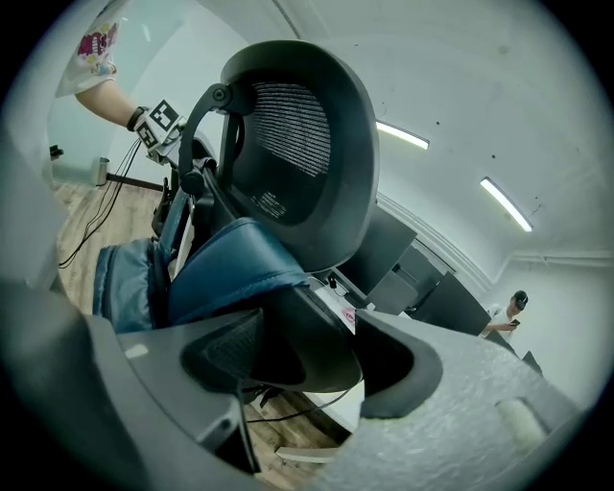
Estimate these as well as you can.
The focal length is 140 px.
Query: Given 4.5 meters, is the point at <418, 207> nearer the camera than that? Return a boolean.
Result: true
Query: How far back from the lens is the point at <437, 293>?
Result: The depth of the point at <437, 293> is 0.64 meters.
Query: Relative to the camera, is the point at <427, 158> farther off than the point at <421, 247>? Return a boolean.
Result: false
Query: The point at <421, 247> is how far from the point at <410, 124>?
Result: As the crow flies, the point at <410, 124> to the point at <421, 247> is 2.54 meters.
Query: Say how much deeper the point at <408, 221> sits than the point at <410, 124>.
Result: Relative to the point at <410, 124>, the point at <408, 221> is further back by 0.86 meters.
